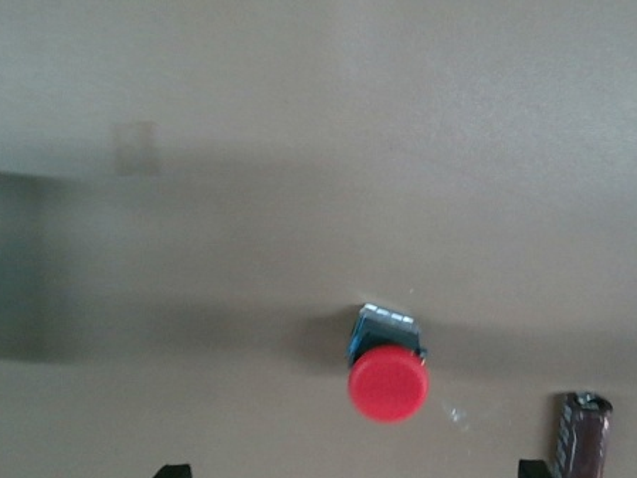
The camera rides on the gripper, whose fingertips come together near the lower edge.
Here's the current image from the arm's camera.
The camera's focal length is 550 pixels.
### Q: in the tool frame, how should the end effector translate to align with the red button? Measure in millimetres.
right: 9; up: 1

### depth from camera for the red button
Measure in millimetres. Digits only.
258

